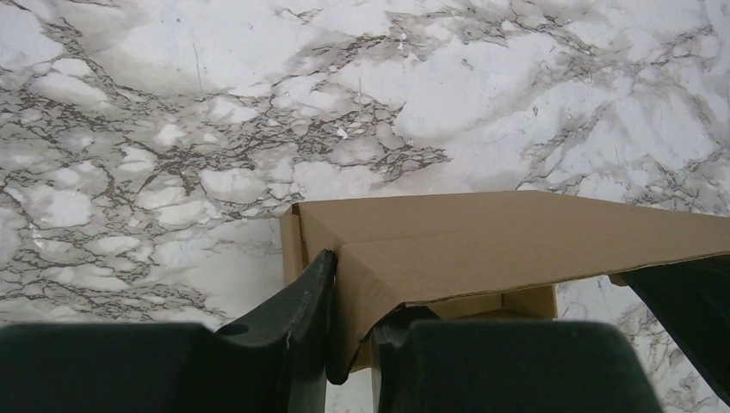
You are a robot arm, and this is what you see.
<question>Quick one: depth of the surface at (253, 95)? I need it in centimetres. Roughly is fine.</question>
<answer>It's roughly 25 centimetres from the lens.</answer>
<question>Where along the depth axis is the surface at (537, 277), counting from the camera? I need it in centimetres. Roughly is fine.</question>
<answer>Approximately 11 centimetres.</answer>
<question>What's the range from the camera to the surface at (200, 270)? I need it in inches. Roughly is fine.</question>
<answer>Somewhere near 9 inches.</answer>
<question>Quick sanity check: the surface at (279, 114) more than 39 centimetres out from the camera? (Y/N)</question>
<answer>N</answer>
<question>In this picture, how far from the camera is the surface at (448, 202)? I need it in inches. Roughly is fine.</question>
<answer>Depth: 10 inches.</answer>
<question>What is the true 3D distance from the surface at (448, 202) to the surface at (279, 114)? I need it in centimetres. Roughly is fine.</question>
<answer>Approximately 13 centimetres.</answer>
